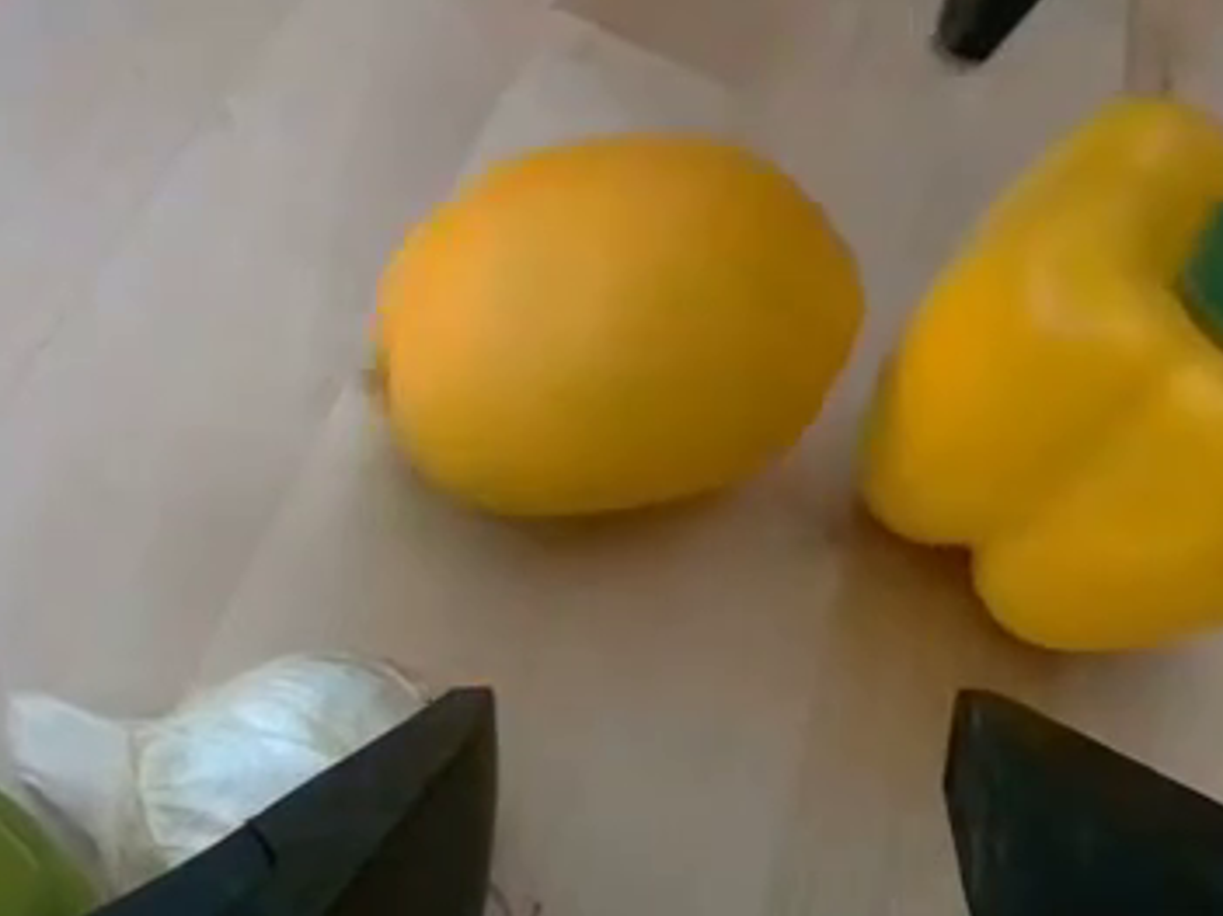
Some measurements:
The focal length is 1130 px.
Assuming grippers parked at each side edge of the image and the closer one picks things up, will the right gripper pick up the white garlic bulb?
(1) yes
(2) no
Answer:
(2) no
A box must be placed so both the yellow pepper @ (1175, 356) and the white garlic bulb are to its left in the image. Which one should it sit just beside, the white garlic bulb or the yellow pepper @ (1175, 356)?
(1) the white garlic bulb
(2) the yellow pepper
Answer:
(2) the yellow pepper
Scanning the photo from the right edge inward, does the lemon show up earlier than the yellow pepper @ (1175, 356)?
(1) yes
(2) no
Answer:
(2) no
